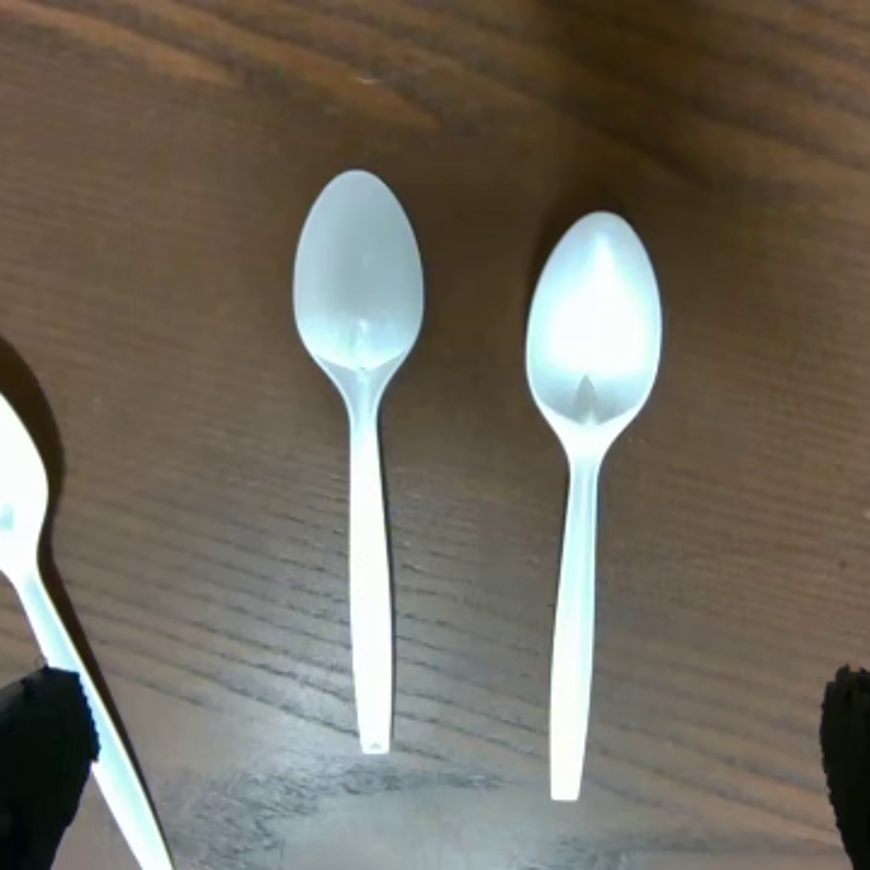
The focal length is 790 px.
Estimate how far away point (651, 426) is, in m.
0.23
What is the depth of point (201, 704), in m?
0.23
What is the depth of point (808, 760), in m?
0.23
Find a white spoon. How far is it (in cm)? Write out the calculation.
Location: (356, 257)
Edge pixels: (357, 172), (357, 731)
Size in the image = 731 − 172 = 559 px
Real size ≈ 16.4 cm
Depth = focal length × real size / size in the image = 790 × 16.4 / 559 = 23.2 cm
